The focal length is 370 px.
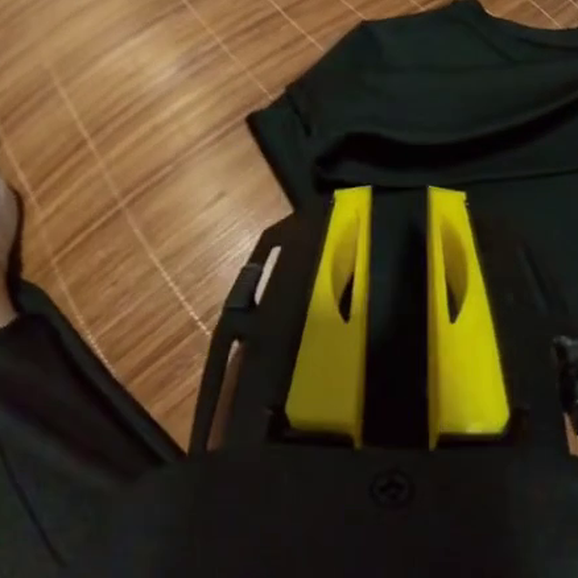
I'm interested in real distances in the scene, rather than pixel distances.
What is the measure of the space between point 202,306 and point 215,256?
3.8 cm

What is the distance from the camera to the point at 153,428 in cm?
27.2

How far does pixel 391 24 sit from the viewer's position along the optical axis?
0.284m

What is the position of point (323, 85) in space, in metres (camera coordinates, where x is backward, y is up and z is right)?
(-0.282, 0.170, 0.023)

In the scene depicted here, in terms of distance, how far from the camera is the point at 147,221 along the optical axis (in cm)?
29.3

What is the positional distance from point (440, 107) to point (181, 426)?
0.328 metres

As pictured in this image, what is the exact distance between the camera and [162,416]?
0.905ft

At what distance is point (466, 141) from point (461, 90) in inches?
2.28

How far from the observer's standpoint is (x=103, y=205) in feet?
0.979

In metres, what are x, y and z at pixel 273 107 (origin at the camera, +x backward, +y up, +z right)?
(-0.289, 0.148, -0.018)

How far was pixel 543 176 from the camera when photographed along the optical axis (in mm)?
263

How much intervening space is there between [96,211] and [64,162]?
6.6 cm

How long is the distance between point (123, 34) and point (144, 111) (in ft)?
0.369

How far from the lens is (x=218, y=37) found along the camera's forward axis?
0.312 metres

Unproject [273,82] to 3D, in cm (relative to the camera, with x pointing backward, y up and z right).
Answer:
(-30.1, 18.0, -2.1)

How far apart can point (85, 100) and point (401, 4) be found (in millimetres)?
344

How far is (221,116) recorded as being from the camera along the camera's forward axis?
0.984ft

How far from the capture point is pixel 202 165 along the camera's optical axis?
0.970 feet
